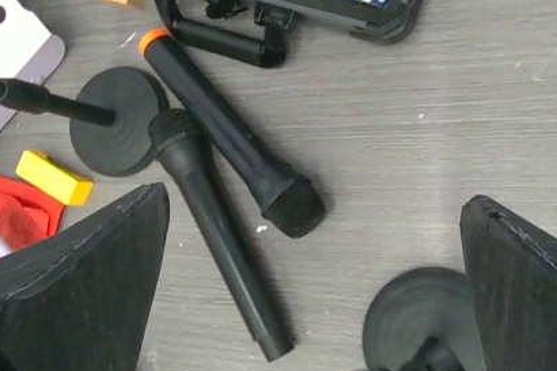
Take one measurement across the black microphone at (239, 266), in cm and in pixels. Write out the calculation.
Physical size ≈ 23.1 cm
Endpoints: (162, 111), (283, 353)
Size in the image = √((283 - 162)² + (353 - 111)²) = 271 px
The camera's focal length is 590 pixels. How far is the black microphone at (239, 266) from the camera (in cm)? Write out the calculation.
Distance from the camera = focal length × physical size / size in the image = 590 × 23.1 / 271 = 50.3 cm
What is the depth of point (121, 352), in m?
0.116
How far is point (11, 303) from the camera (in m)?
0.074
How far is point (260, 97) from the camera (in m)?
0.540
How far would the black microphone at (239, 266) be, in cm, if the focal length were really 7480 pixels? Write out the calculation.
Distance from the camera = focal length × physical size / size in the image = 7480 × 23.1 / 271 = 637.6 cm
